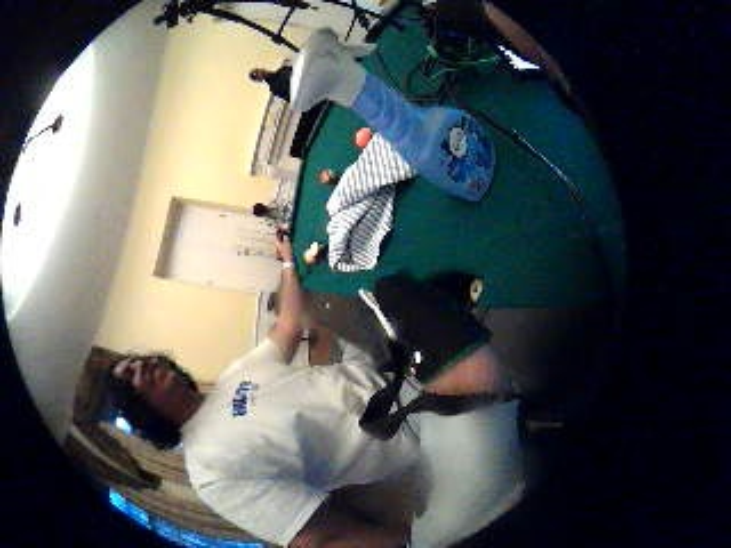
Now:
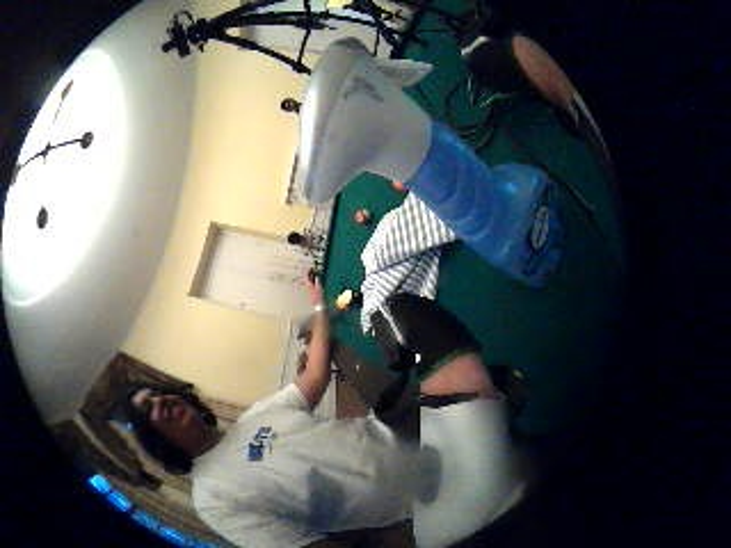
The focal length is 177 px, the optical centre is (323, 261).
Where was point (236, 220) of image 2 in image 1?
[199, 194]
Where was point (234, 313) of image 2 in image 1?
[201, 292]
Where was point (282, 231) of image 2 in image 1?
[247, 202]
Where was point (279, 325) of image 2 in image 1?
[248, 299]
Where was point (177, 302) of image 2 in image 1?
[142, 285]
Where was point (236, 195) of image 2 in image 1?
[198, 167]
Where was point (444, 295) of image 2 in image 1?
[400, 224]
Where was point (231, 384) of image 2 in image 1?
[206, 363]
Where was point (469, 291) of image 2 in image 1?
[419, 215]
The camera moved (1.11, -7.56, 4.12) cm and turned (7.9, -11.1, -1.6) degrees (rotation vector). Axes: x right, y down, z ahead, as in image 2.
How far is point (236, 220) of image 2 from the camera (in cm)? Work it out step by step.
Same point in image 1: (199, 194)
Lens distortion: too large to triangulate
Depth by eye ≈ 292.1 cm
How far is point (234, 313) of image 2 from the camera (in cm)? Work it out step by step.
Same point in image 1: (201, 292)
Lens distortion: too large to triangulate
Depth by eye ≈ 261.4 cm
